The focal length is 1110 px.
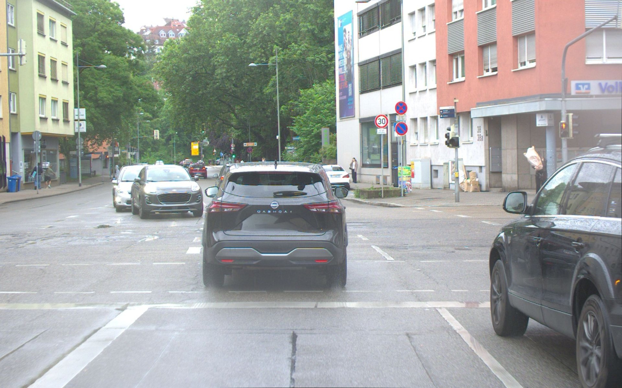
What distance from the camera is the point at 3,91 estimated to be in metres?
67.6

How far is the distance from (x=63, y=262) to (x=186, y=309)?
634 cm

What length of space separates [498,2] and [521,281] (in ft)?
127

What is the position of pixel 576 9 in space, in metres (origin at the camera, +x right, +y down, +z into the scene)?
(9.95, -6.66, 41.23)

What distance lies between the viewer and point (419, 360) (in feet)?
30.0

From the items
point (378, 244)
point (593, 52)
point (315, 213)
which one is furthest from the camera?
point (593, 52)

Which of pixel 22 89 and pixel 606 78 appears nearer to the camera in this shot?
pixel 606 78

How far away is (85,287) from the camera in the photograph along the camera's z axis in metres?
14.2

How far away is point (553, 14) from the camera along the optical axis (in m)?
41.2

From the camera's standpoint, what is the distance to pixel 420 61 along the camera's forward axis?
58250mm

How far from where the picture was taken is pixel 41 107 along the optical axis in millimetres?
73864

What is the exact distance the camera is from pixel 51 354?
30.6ft

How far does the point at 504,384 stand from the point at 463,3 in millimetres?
44427

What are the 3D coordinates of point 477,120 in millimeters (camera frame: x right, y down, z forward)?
(7711, -3174, 50810)

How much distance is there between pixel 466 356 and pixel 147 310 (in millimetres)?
4201

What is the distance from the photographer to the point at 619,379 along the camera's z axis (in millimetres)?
6743

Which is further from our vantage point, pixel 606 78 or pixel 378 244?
pixel 606 78

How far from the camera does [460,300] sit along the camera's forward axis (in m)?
13.1

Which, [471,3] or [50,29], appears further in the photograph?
[50,29]

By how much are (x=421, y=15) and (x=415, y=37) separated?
3.84ft

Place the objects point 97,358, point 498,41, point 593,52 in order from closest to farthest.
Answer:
point 97,358, point 593,52, point 498,41

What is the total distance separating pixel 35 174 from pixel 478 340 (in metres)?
67.1

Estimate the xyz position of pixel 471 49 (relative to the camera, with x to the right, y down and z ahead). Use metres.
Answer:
(7.29, -6.27, 49.62)
